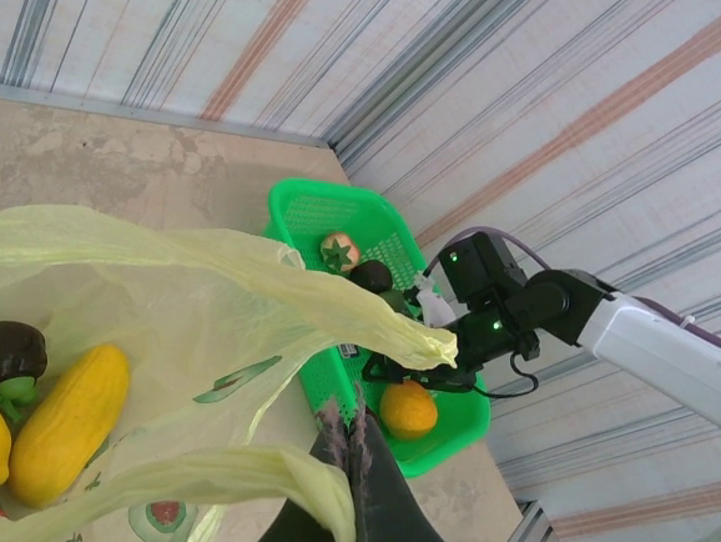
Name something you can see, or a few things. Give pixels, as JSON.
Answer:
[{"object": "bag handle", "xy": [309, 491]}]

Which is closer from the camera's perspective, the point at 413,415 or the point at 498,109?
the point at 413,415

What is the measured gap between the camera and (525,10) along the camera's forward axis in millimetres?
749

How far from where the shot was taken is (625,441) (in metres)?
0.725

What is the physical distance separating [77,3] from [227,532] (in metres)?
0.542

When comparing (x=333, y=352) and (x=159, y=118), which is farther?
(x=159, y=118)

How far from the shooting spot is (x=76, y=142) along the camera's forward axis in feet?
1.720

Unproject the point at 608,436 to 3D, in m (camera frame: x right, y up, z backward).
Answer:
(0.370, -0.248, -0.738)

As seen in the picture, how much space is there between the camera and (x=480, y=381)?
2.282 feet

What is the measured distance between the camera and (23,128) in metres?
0.486

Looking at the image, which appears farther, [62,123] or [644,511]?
[644,511]

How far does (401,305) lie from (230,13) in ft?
1.422

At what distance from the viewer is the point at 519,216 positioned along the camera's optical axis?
0.786m

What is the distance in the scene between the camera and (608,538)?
75.0 cm

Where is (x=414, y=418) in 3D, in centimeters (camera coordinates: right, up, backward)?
(6.5, -17.9, -59.2)

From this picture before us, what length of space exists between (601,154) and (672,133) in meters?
0.087

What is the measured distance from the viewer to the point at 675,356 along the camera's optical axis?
40.5 cm

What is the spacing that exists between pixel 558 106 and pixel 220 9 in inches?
19.63
